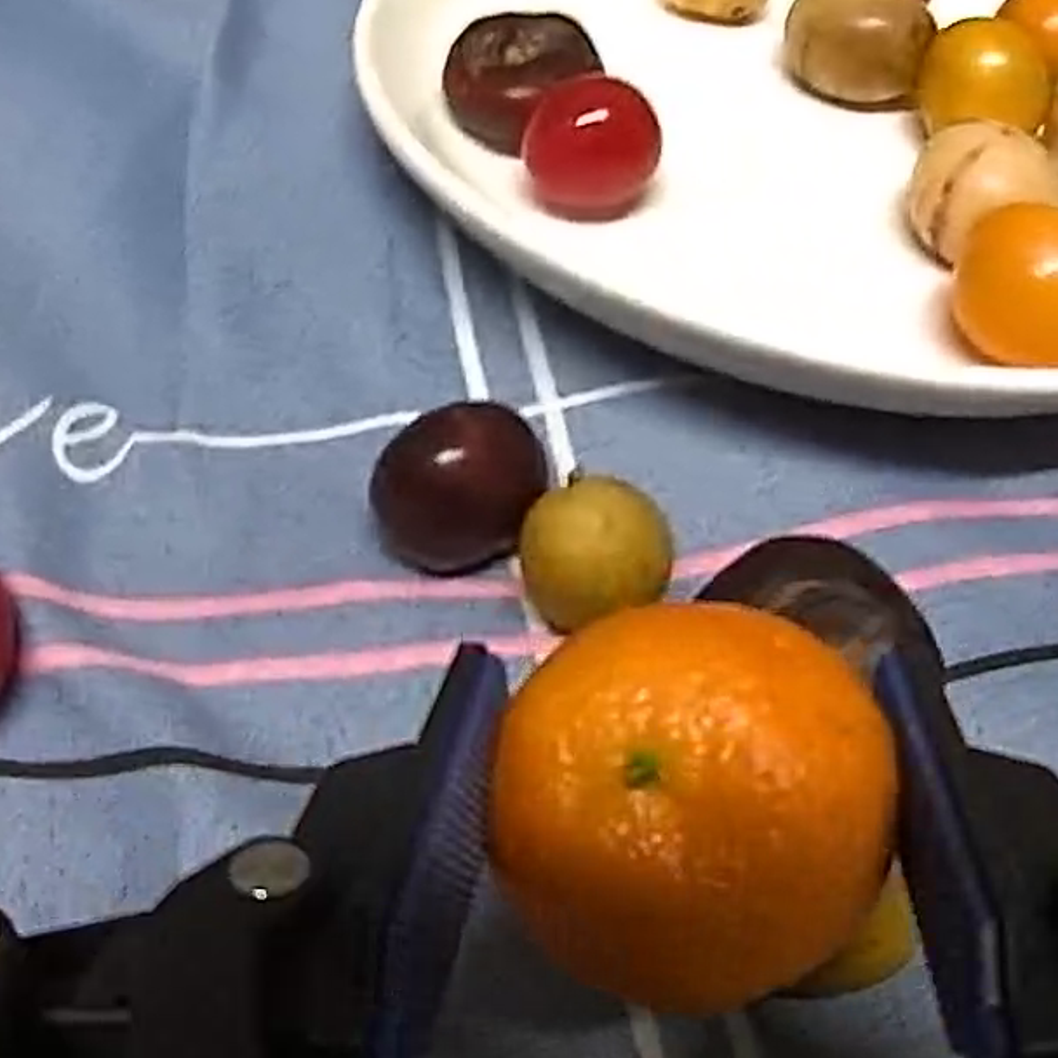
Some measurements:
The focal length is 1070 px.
**Question:** Of the two upright gridlines in a rule-of-thirds overlay, which one, left or right, is closer to the white oval plate @ <768, 260>?
**Answer:** right

**Question:** If you faced the camera, which of your ears, right or left, would be farther from the white oval plate @ <768, 260>?
**Answer:** right

